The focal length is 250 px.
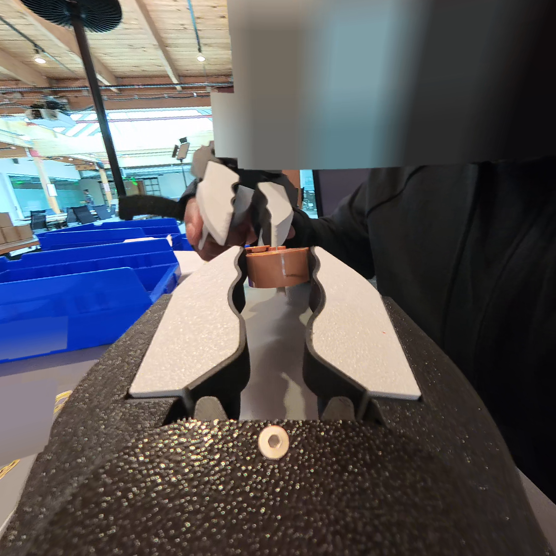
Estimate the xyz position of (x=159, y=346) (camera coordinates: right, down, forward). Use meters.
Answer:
(-0.034, 0.020, 0.073)

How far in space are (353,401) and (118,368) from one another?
6.2 centimetres

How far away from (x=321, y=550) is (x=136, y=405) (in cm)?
4.6

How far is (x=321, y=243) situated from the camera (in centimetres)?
43.1

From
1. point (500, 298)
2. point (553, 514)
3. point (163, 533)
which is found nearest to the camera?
point (163, 533)

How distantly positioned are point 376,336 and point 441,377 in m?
0.02

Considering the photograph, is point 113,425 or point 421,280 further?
point 421,280

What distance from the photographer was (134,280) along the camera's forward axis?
0.30 meters

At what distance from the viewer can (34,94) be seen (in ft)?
15.17

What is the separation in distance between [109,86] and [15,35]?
1.20 metres

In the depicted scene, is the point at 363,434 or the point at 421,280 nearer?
the point at 363,434

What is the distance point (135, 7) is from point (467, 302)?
14.943ft

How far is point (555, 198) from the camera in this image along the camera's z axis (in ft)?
0.52

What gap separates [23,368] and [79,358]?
0.06 m

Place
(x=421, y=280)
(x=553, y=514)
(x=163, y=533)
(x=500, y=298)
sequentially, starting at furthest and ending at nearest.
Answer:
(x=421, y=280), (x=500, y=298), (x=553, y=514), (x=163, y=533)

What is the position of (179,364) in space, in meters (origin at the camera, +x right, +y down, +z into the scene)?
(-0.026, 0.023, 0.068)

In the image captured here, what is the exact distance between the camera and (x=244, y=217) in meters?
0.24

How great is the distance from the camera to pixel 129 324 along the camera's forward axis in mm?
326

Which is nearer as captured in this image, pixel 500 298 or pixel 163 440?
pixel 163 440

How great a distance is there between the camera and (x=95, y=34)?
3.57m

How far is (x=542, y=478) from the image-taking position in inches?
6.53

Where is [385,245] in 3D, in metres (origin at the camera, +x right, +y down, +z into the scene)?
(0.142, -0.045, 0.333)

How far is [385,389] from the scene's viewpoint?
6.3 centimetres
